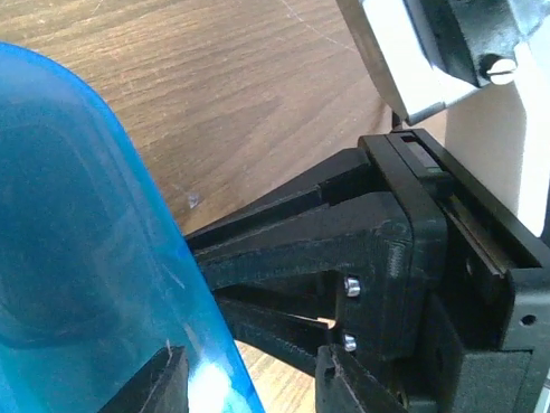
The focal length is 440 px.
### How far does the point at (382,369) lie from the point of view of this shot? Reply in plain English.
Looking through the camera, the point at (382,369) is about 130 millimeters away.

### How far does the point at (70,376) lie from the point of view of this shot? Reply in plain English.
Looking through the camera, the point at (70,376) is about 90 millimeters away.

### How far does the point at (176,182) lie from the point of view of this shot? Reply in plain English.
Looking through the camera, the point at (176,182) is about 166 millimeters away.

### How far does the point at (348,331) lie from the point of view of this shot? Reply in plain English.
Looking through the camera, the point at (348,331) is about 128 millimeters away.

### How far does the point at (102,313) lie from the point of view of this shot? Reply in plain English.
Looking through the camera, the point at (102,313) is about 93 millimeters away.

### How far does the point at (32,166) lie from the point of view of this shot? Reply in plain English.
Looking through the camera, the point at (32,166) is about 89 millimeters away.

